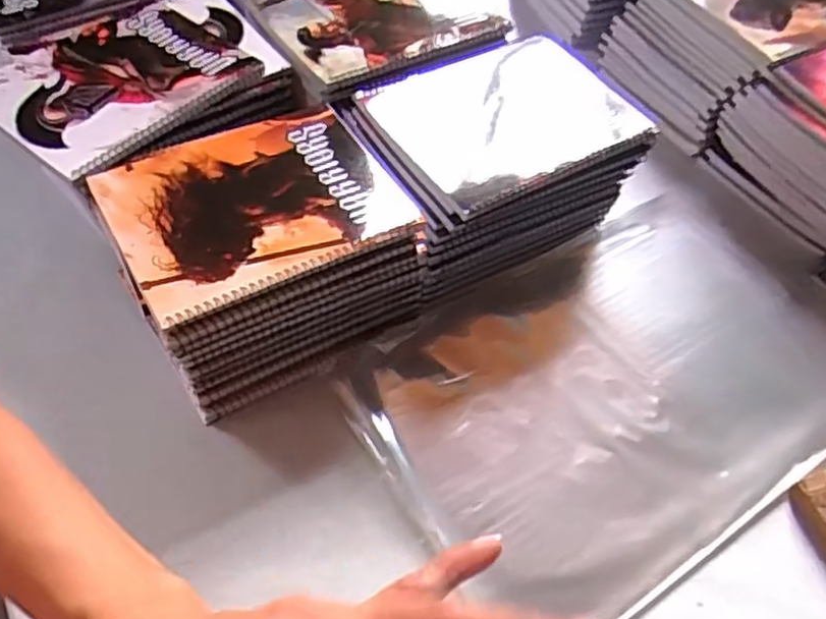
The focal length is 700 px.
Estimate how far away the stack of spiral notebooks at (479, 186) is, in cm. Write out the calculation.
Edge pixels: (336, 110), (657, 133)
Physical size ≈ 28.3 cm
Apparent size = √((657 - 336)² + (133 - 110)²) = 322 px
Depth = focal length · physical size / apparent size = 700 · 28.3 / 322 = 61.5 cm
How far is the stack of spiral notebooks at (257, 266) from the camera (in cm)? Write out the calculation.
Edge pixels: (145, 318), (408, 196)
Physical size ≈ 22.4 cm
Apparent size = √((408 - 145)² + (318 - 196)²) = 290 px
Depth = focal length · physical size / apparent size = 700 · 22.4 / 290 = 54.1 cm
